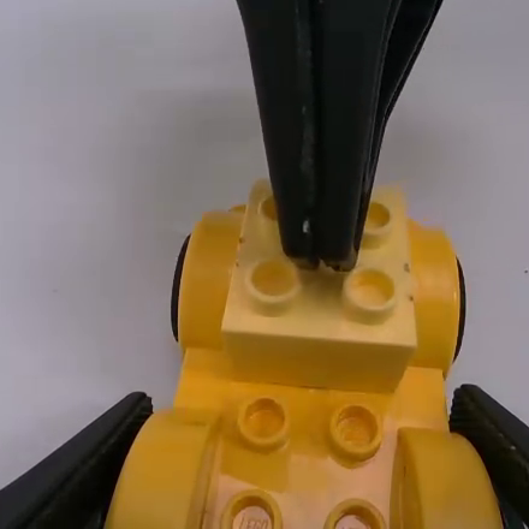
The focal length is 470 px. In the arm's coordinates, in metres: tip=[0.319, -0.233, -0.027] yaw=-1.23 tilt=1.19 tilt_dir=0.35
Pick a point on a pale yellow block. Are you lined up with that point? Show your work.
Pale yellow block: at (319, 334)
Where the gripper would land, going straight down: (301, 415)
Offset right in the image ≈ 0.004 m
Offset up in the image ≈ 0.002 m
Image right, in the arm's axes = (cos(yaw), sin(yaw)) = (cos(-1.23), sin(-1.23)) = (0.334, -0.942)
Image up, in the arm's axes = (-sin(yaw), cos(yaw)) = (0.942, 0.334)
Move = offset right * image right + offset up * image up = 0.004 * (0.334, -0.942) + 0.002 * (0.942, 0.334) = (0.003, -0.003) m
New position = tip + move = (0.319, -0.233) + (0.003, -0.003) = (0.322, -0.236) m
Distance to move = sqrt(0.003^2 + (-0.003)^2) = 0.004 m
Lined up (within 0.02 m)? 0.004 < 0.02, so yes
